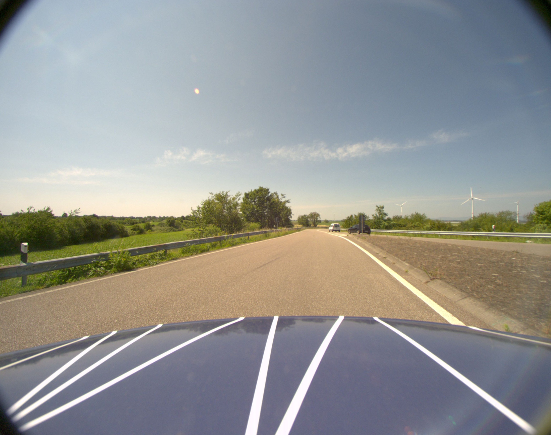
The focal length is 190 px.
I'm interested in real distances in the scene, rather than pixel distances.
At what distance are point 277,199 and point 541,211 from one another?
68597mm

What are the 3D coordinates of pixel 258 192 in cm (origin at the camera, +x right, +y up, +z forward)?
(-321, 480, 3373)

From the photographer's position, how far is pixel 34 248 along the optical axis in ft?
127

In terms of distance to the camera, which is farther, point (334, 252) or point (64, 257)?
point (64, 257)

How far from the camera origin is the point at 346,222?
5343cm

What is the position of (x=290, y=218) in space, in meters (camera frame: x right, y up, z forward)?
(4.74, 0.41, 65.39)

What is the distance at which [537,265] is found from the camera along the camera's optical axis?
5531 mm

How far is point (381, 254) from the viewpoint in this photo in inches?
325

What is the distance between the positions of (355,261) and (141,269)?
7905mm

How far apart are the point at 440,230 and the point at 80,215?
72906 millimetres

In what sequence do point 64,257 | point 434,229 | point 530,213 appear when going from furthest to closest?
point 530,213 > point 64,257 > point 434,229

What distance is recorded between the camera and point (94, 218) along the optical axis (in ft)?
177

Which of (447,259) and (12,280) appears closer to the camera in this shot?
(12,280)

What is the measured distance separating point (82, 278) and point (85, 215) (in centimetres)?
6481

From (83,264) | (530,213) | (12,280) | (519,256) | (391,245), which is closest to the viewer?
(12,280)

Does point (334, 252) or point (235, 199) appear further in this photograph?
point (235, 199)

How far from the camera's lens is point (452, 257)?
22.4ft

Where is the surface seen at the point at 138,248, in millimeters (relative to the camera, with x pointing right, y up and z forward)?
(-29793, -6168, 41738)

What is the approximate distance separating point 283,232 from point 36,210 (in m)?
52.3

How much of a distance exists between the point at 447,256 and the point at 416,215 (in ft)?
283

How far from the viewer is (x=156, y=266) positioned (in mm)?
7306

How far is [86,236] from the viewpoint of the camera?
166 feet

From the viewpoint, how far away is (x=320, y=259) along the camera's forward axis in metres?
7.98
